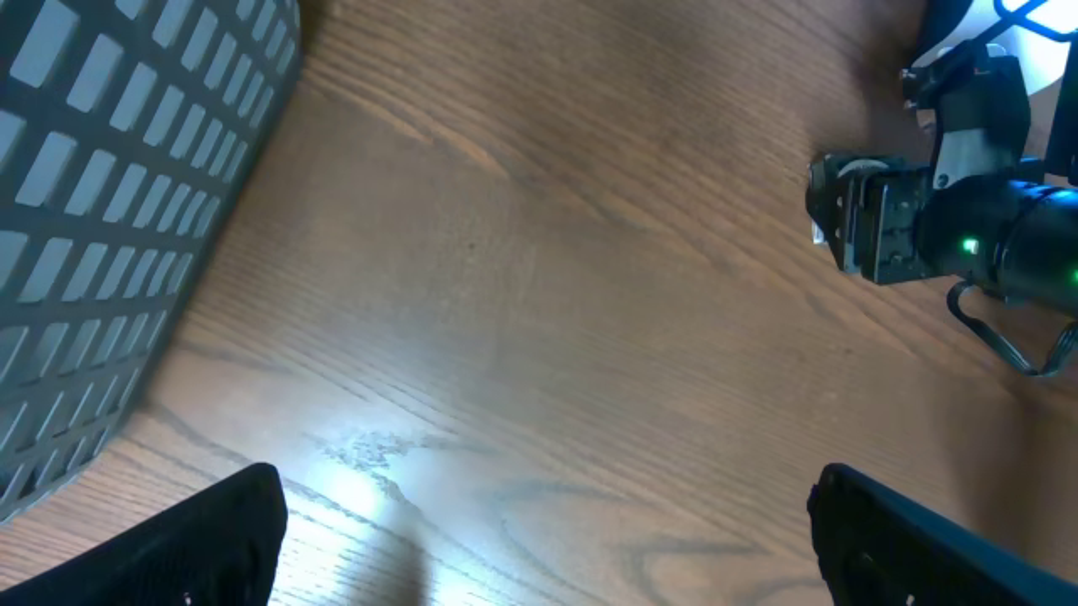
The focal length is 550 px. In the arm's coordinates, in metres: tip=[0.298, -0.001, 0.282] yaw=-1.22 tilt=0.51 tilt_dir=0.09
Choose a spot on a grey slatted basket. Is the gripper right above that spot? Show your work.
Grey slatted basket: at (147, 83)
Spot straight below the gripper: (480, 366)
Error right in the image ≈ -0.139 m
Error up in the image ≈ 0.123 m
Image right, in the arm's axes = (cos(yaw), sin(yaw)) = (cos(-1.22), sin(-1.22)) = (0.344, -0.939)
Image up, in the arm's axes = (-sin(yaw), cos(yaw)) = (0.939, 0.344)
Move = error right × image right + error up × image up = -0.139 × (0.344, -0.939) + 0.123 × (0.939, 0.344) = (0.068, 0.173) m
Goal = tip + move = (0.298, -0.001) + (0.068, 0.173) = (0.366, 0.172) m
Distance to move = √(0.068² + 0.173²) = 0.186 m
Lined up (within 0.02 m)? 0.186 ≥ 0.02, so no
